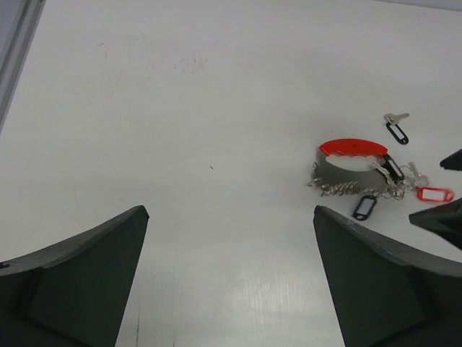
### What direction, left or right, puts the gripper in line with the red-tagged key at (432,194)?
With respect to the fingers, the red-tagged key at (432,194) is located on the right.

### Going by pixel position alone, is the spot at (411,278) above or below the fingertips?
The spot at (411,278) appears below the fingertips in the image.

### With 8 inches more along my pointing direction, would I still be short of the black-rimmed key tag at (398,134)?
yes

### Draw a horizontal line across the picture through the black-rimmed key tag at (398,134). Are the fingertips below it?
Yes.

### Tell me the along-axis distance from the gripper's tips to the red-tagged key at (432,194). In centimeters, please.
Projected onto the approach axis, the distance from the fingertips to the red-tagged key at (432,194) comes to 18.0 centimeters.

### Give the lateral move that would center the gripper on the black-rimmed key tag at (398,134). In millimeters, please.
Seen from the wrist camera, the black-rimmed key tag at (398,134) is offset from the fingertips by 285 millimeters right.

